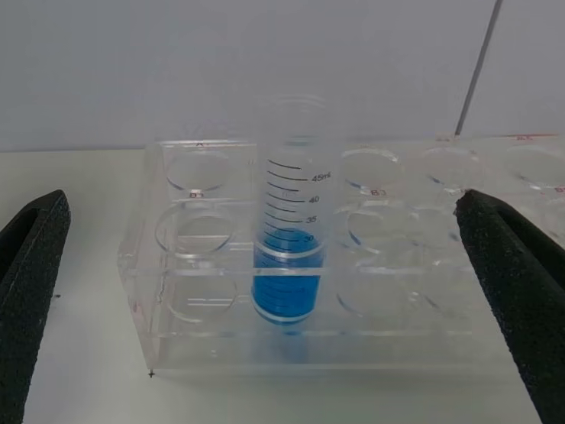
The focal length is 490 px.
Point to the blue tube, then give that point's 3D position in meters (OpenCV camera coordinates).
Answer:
[289, 254], at (0.002, 0.016, 0.186)

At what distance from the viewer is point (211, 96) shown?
1.079 ft

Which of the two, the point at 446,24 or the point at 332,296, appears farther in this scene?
the point at 446,24

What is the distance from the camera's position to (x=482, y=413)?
225 mm

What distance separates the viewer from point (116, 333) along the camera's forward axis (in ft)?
0.813

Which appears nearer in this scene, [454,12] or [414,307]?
[414,307]

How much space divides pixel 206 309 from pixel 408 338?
0.328 feet

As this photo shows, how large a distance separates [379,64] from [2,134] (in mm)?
268

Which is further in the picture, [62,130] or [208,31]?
[62,130]

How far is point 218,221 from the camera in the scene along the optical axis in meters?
0.264

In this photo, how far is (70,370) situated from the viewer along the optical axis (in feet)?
0.756

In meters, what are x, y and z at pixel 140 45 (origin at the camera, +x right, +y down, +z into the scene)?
(-0.089, -0.104, 0.301)

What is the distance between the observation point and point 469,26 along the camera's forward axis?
31.0cm

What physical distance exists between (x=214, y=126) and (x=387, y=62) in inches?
4.75

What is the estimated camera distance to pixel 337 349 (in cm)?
24.3

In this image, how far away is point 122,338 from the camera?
0.246m

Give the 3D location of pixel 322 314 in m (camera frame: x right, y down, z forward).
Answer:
(0.019, 0.051, 0.249)

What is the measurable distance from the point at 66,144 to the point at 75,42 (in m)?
0.083
